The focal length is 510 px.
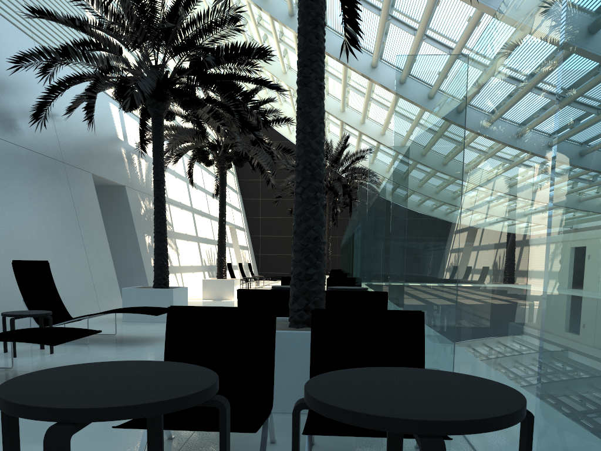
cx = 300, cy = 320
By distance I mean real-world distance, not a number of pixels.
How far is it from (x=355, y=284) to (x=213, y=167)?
18.7 metres

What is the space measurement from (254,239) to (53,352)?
28.8 metres

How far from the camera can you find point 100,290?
11.3 m

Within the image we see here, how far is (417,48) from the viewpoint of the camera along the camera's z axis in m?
12.7

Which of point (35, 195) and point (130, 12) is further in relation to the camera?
point (35, 195)

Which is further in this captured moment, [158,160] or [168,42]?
[158,160]

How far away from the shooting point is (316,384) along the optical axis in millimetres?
1670

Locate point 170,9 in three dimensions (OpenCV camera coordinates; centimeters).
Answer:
(-237, -567, 931)

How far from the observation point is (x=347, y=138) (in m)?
21.7

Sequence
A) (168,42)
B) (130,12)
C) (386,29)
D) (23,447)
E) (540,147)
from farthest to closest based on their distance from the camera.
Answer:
(386,29) > (168,42) > (130,12) > (23,447) > (540,147)

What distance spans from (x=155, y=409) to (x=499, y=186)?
7.63ft

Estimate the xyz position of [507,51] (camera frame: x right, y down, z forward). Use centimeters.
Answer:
(113, -146, 278)

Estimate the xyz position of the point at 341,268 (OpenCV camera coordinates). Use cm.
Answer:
(233, -297, 2918)

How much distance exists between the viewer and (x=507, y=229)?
107 inches

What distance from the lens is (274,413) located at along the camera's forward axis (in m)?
3.98

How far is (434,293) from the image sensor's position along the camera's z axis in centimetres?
381

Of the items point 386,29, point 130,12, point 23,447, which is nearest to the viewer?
point 23,447

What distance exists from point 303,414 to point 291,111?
26096 mm

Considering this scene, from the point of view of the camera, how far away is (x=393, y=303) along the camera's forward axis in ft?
12.6

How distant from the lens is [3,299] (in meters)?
8.00

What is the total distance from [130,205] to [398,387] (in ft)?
45.4

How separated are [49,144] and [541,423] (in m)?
11.5

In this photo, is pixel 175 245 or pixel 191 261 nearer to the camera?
pixel 175 245
